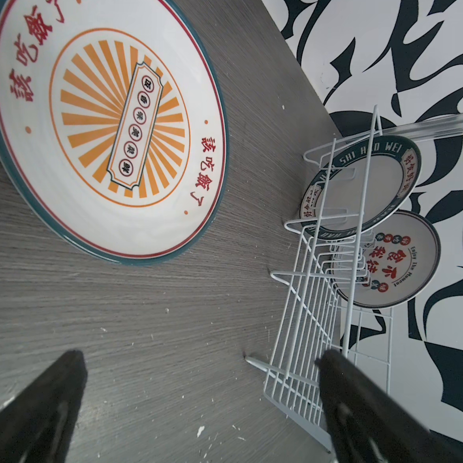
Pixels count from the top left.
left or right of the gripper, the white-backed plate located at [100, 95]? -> left
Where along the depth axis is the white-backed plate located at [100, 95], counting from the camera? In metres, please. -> 0.192
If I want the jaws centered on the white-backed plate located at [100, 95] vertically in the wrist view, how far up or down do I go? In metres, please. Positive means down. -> -0.075
